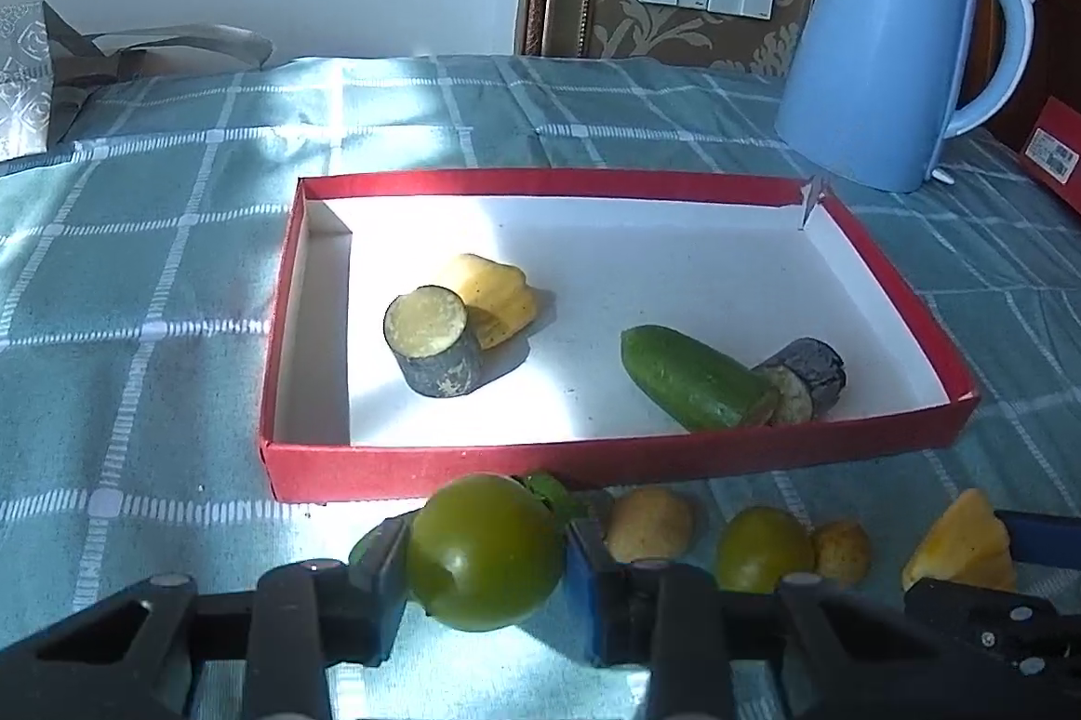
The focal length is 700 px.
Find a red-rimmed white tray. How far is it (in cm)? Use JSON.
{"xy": [715, 259], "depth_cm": 37.7}
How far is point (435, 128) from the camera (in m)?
0.482
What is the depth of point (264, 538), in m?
0.230
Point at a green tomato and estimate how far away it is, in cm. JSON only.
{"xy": [483, 561], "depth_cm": 13.1}
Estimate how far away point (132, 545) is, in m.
0.215
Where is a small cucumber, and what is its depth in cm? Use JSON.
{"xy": [685, 376], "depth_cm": 26.9}
